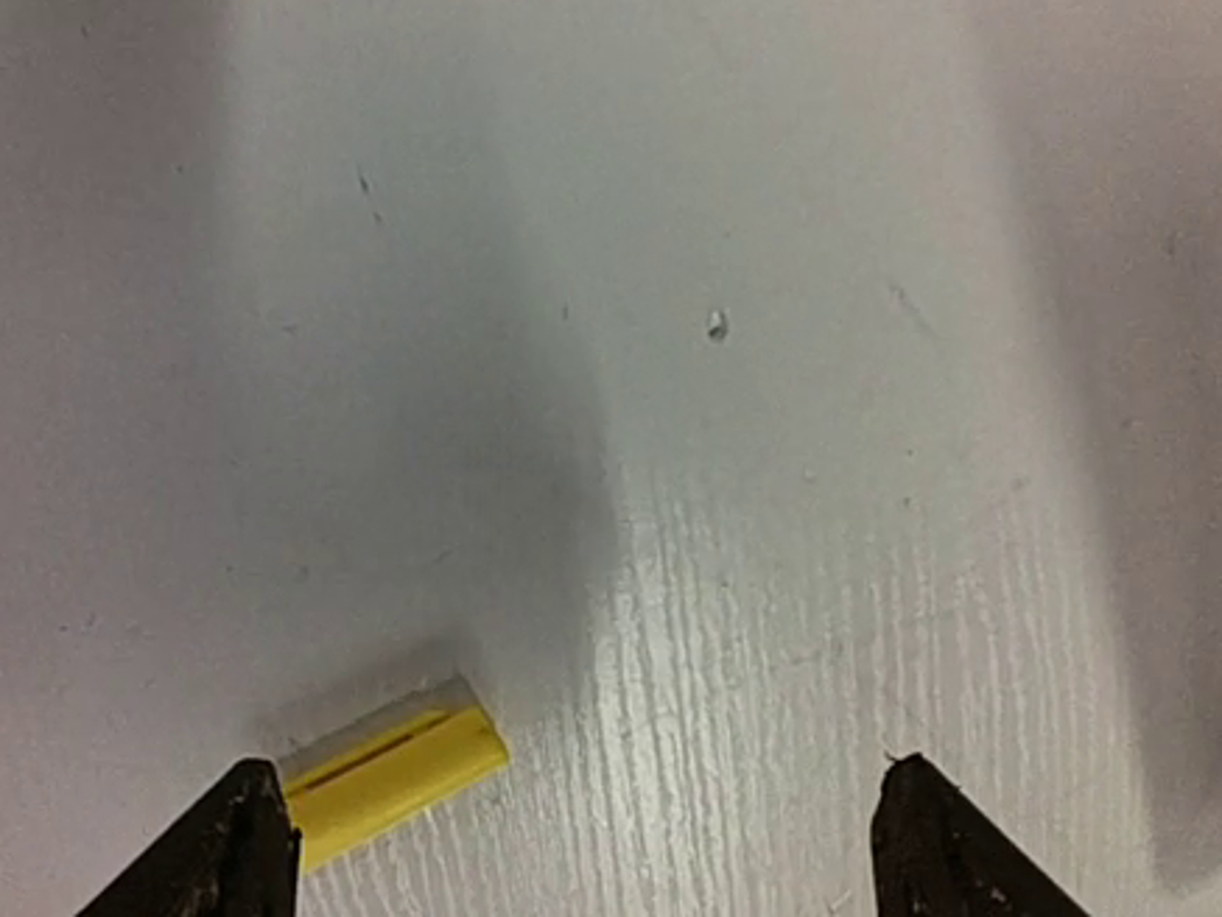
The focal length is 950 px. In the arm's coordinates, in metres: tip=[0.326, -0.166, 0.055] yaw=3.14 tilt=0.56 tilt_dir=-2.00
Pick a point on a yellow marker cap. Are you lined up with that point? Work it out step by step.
Yellow marker cap: at (390, 767)
Going straight down, the gripper lands at: (511, 661)
Offset right in the image ~ -0.021 m
Offset up in the image ~ -0.015 m
Image right, in the arm's axes = (cos(yaw), sin(yaw)) = (cos(3.14), sin(3.14)) = (-1.000, 0.002)
Image up, in the arm's axes = (-sin(yaw), cos(yaw)) = (-0.002, -1.000)
Move = offset right * image right + offset up * image up = -0.021 * (-1.000, 0.002) + (-0.015) * (-0.002, -1.000) = (0.021, 0.015) m
New position = tip + move = (0.326, -0.166) + (0.021, 0.015) = (0.347, -0.151) m
Distance to move = sqrt(0.021**2 + 0.015**2) = 0.026 m
Lined up (within 0.02 m)? 0.026 >= 0.02, so no
